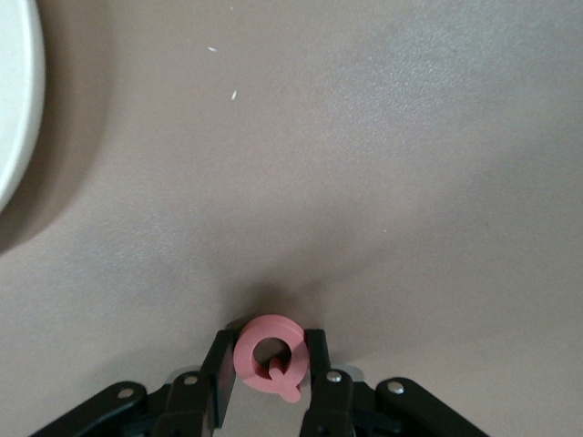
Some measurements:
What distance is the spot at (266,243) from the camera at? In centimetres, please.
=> 15.4
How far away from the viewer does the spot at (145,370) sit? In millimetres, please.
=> 165
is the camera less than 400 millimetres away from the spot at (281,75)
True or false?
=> True.
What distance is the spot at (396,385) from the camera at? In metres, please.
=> 0.107
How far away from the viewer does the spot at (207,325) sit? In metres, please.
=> 0.160
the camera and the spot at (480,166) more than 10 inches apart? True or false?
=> False.
